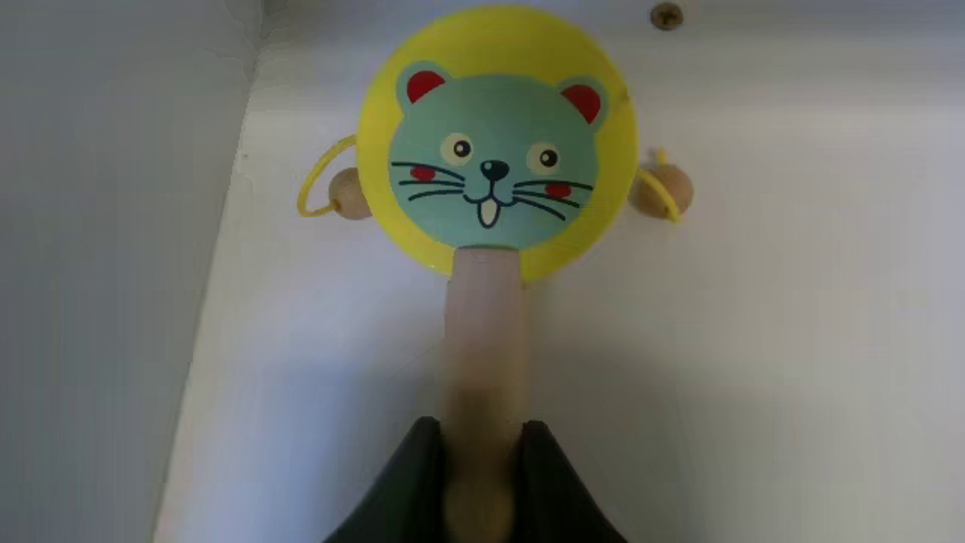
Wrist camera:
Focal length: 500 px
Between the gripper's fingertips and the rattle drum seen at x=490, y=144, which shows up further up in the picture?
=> The rattle drum seen at x=490, y=144 is further up in the picture.
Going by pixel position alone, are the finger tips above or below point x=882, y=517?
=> In the image, the finger tips are above point x=882, y=517.
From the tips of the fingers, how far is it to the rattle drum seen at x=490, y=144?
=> The gap is 0.056 meters.
